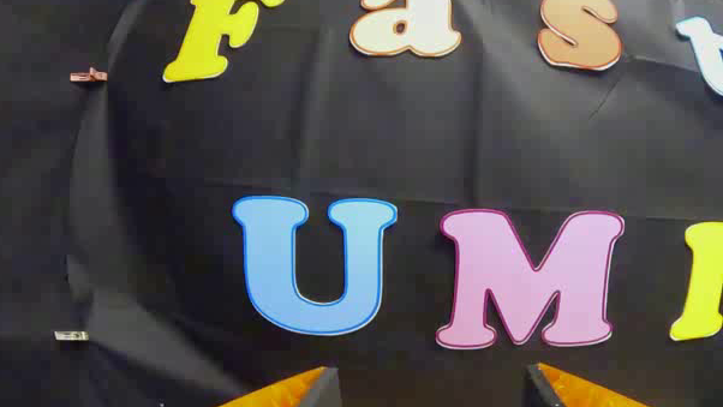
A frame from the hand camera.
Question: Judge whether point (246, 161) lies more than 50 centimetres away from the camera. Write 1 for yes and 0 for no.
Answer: 1

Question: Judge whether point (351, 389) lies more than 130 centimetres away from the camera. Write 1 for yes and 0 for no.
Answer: 0

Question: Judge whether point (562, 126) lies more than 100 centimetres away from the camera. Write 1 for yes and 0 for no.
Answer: 0

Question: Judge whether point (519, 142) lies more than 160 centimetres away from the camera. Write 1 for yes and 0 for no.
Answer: 0

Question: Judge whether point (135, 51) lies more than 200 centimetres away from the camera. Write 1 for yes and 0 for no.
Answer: 0

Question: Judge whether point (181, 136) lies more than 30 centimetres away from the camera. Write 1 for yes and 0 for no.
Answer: 1

